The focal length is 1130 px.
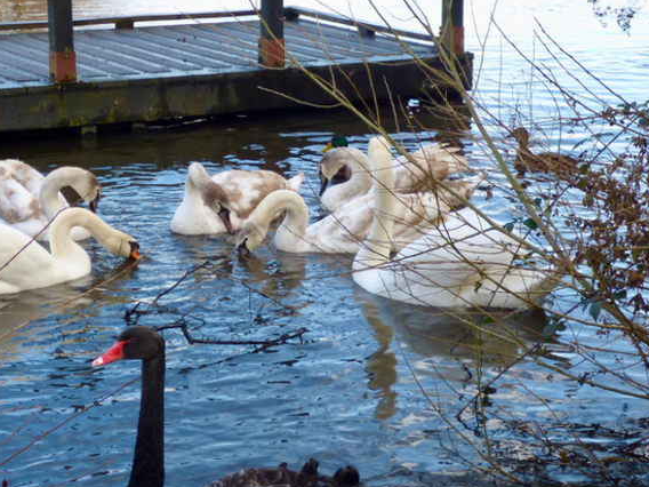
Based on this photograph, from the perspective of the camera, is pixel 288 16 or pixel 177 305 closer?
pixel 177 305

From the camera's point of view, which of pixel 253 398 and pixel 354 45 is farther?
pixel 354 45

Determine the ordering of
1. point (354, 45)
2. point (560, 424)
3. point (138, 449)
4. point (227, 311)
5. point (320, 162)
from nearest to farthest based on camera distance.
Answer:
point (138, 449), point (560, 424), point (227, 311), point (320, 162), point (354, 45)

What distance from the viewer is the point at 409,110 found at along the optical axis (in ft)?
39.6

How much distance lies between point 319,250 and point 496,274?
1.93 metres

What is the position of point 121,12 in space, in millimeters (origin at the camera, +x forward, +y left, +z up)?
(17582, 3133, 3576)

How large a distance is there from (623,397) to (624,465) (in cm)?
74

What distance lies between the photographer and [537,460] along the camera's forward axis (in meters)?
5.26

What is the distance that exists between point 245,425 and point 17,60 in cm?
725

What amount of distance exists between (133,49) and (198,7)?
5.25m

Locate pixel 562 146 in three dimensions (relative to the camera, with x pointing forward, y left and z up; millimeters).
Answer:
(10739, -2268, 919)

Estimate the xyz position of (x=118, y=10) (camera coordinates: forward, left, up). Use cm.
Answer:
(1777, 322, 363)

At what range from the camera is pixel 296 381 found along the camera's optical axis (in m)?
6.20

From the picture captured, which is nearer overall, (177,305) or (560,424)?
(560,424)

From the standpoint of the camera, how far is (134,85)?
1089 cm

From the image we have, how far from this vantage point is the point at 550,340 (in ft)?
19.8

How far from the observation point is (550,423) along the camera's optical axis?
5.70m

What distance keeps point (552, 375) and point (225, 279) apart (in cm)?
259

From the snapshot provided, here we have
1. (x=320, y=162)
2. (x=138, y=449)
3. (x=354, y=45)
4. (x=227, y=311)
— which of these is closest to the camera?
(x=138, y=449)

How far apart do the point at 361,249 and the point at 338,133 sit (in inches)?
150

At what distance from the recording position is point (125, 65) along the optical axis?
38.0 ft

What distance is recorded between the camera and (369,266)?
302 inches

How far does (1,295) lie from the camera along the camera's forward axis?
298 inches
